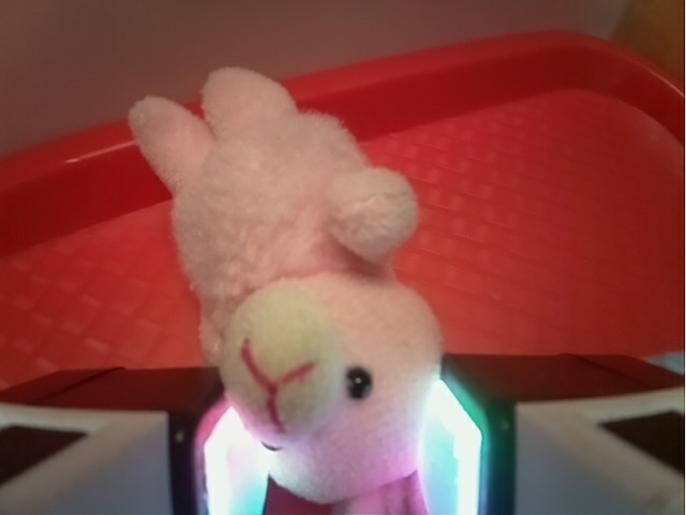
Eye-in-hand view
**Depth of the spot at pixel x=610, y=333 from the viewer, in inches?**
3.6 inches

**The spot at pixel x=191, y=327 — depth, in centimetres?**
8.6 centimetres

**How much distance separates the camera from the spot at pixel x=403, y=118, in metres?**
0.120 metres

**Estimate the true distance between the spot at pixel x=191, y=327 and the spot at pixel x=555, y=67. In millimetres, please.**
168 millimetres

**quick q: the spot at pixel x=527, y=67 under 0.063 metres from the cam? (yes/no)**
no

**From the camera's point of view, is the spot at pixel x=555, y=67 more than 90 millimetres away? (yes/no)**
yes

